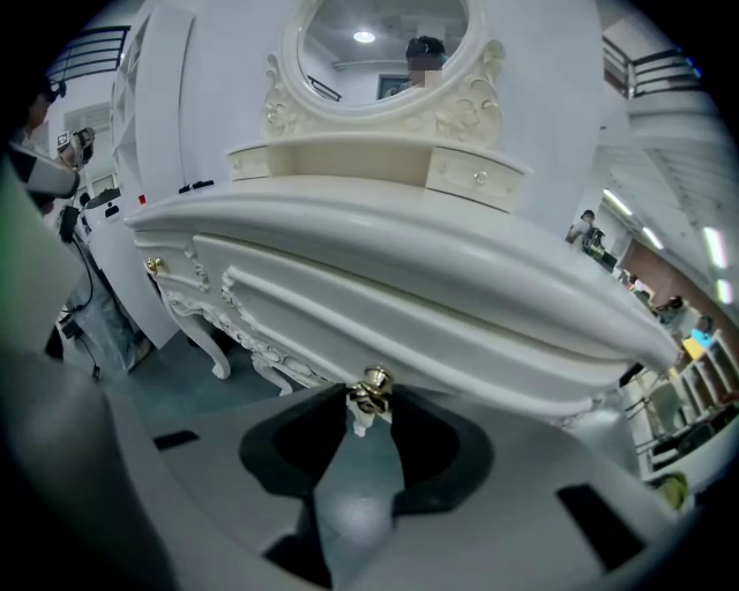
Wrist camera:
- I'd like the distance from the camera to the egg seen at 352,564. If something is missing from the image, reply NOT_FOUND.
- NOT_FOUND
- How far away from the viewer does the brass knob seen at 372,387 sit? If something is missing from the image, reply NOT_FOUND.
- approx. 101 mm
